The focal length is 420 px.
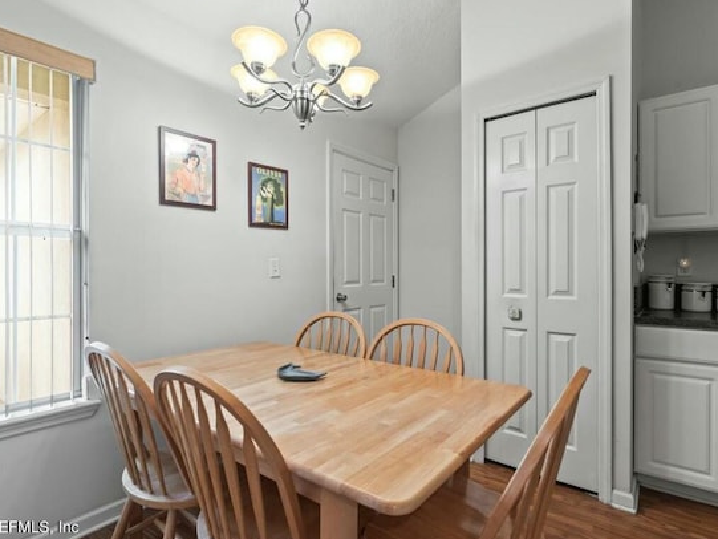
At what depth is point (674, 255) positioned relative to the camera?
2.54 metres

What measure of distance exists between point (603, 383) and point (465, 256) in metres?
0.96

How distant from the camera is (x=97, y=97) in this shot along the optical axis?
74.4 inches

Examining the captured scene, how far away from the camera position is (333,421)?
1.20 metres

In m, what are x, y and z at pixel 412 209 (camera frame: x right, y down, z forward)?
(0.48, -0.55, 3.80)

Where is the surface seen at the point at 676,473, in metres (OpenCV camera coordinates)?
(1.52, 0.98, 2.02)

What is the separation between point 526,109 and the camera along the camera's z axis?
7.46ft

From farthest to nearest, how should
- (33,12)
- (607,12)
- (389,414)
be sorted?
(607,12), (33,12), (389,414)

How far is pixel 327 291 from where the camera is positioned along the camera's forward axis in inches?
124

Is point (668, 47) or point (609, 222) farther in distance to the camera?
point (668, 47)

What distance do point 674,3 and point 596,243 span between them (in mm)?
1735

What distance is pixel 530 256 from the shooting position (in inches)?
89.9

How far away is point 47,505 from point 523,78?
9.89 feet

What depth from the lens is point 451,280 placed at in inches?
139

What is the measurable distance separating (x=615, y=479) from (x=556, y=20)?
91.6 inches

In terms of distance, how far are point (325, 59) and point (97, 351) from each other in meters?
1.22

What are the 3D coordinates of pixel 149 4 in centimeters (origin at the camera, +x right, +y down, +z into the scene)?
(-103, -130, 205)

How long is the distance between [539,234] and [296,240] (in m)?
1.55

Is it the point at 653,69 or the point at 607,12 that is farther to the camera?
the point at 653,69

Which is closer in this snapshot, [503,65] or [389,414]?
[389,414]

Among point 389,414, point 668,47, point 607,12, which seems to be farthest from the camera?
point 668,47

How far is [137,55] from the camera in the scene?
6.66 feet

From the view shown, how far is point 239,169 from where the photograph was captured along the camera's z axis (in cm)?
252
